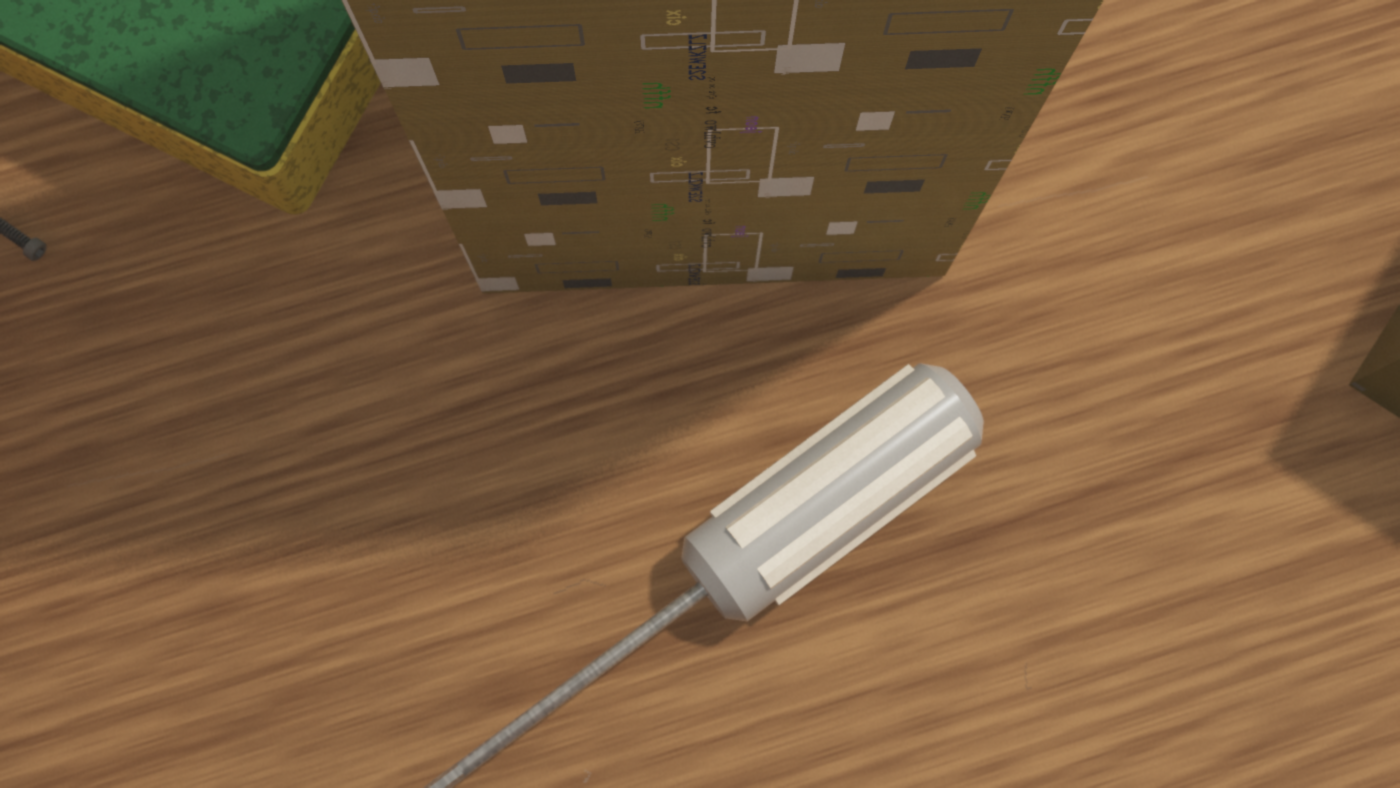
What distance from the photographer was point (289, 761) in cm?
33.2

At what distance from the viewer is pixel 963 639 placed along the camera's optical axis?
1.106 feet

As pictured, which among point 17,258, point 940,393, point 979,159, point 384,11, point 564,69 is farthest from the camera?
point 17,258

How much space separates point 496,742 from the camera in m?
0.320

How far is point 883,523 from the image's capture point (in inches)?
12.99

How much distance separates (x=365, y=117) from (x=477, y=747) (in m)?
0.136

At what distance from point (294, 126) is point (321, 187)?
0.032 m

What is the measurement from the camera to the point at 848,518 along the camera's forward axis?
321 mm

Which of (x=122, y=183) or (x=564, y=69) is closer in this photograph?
(x=564, y=69)

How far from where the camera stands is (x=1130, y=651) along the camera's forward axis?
33.7cm

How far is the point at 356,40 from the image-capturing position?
333 mm

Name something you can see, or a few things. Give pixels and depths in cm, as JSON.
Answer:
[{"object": "screwdriver", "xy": [798, 517], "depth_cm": 32.0}]

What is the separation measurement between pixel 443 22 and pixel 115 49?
5.36 inches

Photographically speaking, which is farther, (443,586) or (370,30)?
(443,586)

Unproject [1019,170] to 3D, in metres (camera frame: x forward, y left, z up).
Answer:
(0.357, -0.069, 0.048)

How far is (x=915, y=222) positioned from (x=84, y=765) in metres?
0.196

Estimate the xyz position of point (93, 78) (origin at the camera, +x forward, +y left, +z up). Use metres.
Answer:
(0.322, 0.118, 0.061)

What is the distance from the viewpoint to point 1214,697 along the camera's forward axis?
33.5 cm
